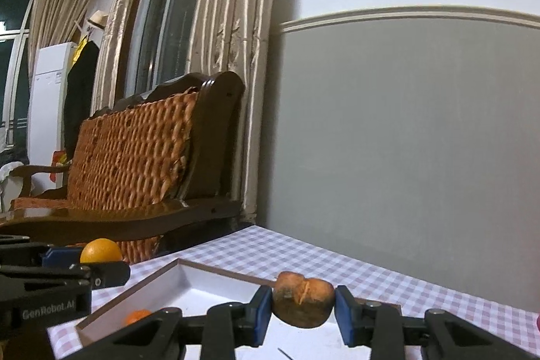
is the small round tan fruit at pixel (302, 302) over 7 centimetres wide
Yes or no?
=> No.
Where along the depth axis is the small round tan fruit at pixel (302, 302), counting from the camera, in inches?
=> 5.2
